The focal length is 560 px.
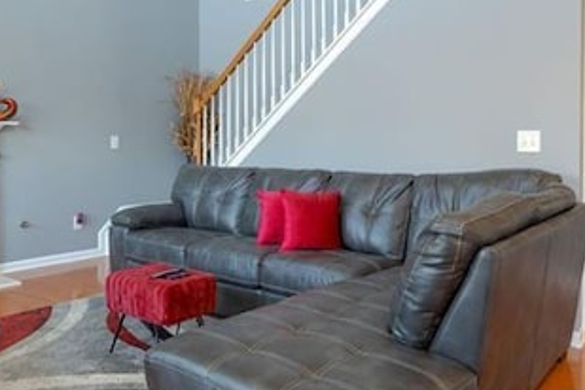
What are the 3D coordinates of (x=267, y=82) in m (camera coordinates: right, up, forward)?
(-0.21, 0.97, 4.81)

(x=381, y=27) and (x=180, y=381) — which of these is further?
(x=381, y=27)

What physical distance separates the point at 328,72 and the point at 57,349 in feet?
8.44

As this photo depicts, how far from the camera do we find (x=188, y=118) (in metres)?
5.79

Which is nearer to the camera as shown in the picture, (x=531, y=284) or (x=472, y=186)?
(x=531, y=284)

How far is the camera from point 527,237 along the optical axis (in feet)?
6.28

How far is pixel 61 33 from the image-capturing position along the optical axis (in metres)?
5.31

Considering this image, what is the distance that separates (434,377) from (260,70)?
145 inches

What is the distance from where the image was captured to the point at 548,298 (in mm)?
2318

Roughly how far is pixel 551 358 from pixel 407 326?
1227 mm

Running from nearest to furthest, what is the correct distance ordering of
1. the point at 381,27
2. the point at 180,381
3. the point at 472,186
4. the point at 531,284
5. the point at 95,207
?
1. the point at 180,381
2. the point at 531,284
3. the point at 472,186
4. the point at 381,27
5. the point at 95,207

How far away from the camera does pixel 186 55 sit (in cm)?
650

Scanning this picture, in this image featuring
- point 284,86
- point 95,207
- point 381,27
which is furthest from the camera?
point 95,207

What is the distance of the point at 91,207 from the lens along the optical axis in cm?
566

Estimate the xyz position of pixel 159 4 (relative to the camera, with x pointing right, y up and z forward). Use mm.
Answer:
(-1477, 2121, 6216)

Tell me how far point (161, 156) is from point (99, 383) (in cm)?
389

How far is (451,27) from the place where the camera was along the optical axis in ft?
11.7

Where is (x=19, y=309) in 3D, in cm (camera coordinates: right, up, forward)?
(-187, -78, 385)

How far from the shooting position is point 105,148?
18.8ft

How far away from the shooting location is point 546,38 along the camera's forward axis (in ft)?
10.5

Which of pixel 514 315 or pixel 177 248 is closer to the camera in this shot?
pixel 514 315

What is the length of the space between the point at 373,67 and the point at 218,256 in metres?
1.69

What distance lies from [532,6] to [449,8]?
0.51 metres
